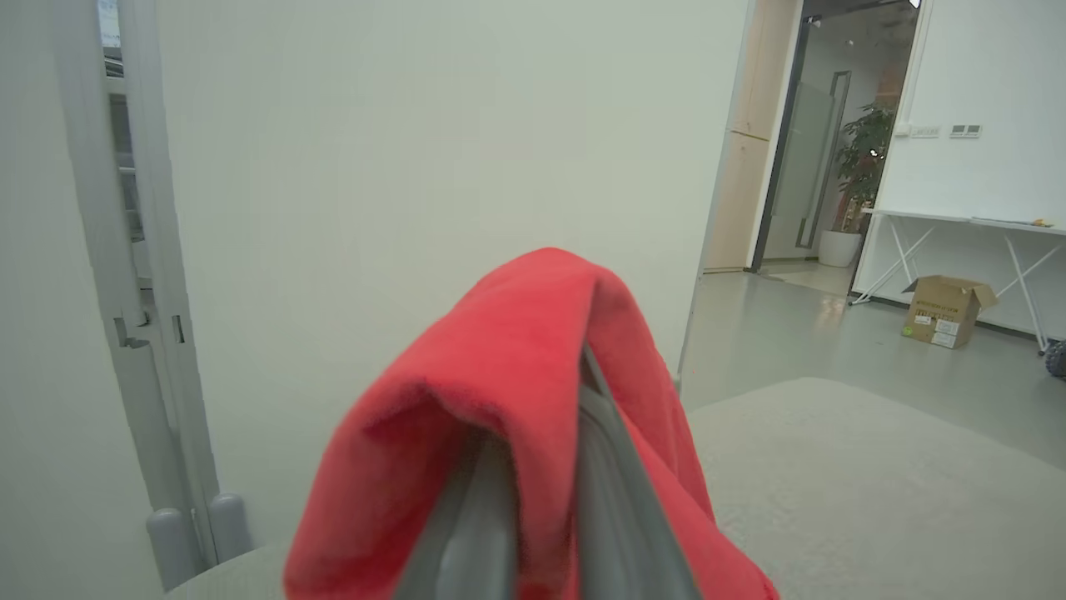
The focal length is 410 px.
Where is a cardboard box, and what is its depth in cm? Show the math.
Position in the image: (949, 301)
Endpoints: (942, 346), (953, 277)
Span in the image = √((953 - 942)² + (346 - 277)²) = 70 px
Real span ≈ 37.5 cm
Depth = focal length × real span / span in the image = 410 × 37.5 / 70 = 219.6 cm
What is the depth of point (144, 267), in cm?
46.4
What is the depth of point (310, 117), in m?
0.506
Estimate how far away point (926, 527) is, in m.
0.415
